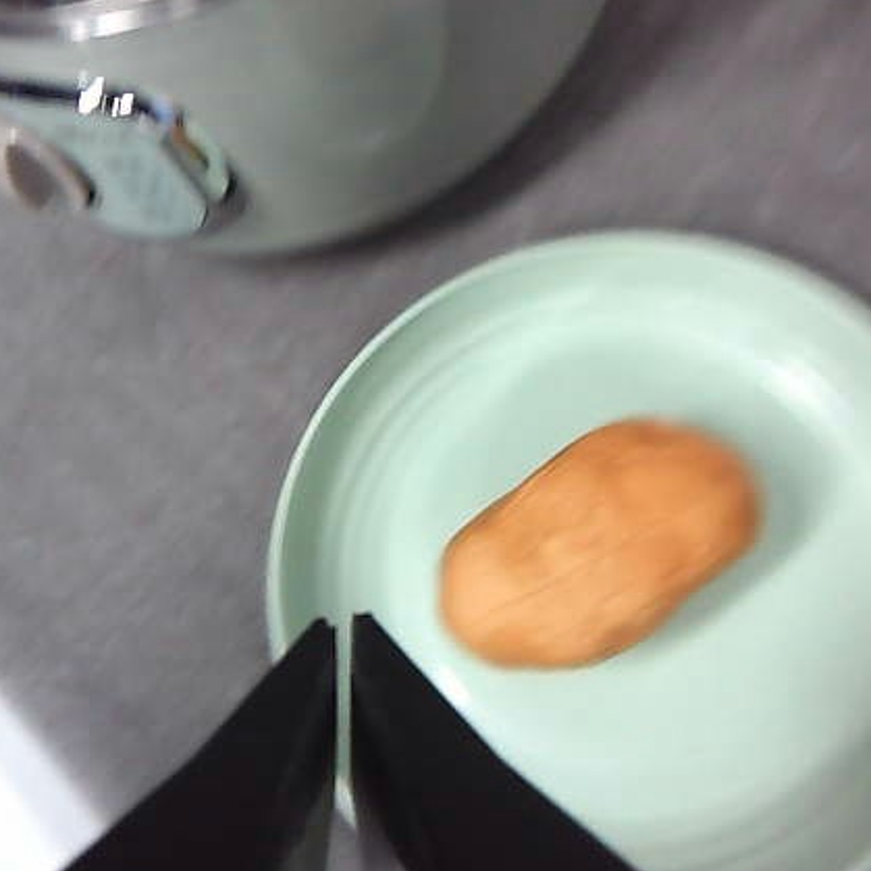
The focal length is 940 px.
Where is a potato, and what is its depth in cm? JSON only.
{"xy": [587, 556], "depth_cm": 24.1}
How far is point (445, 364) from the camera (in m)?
0.317
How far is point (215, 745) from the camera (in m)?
0.090
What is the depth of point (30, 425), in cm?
37.6
